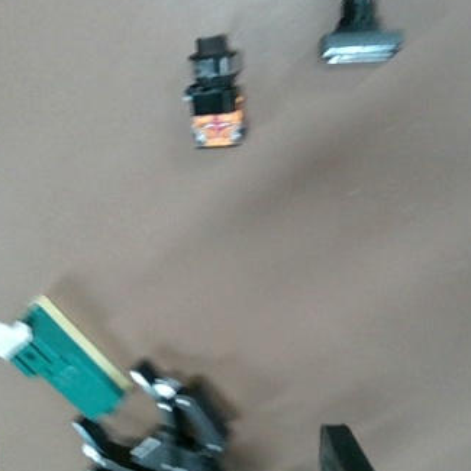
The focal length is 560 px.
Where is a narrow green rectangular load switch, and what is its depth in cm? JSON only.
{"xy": [42, 342], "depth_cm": 48.0}
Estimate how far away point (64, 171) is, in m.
0.468
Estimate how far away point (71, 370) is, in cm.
50.2
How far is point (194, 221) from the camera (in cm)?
46.5
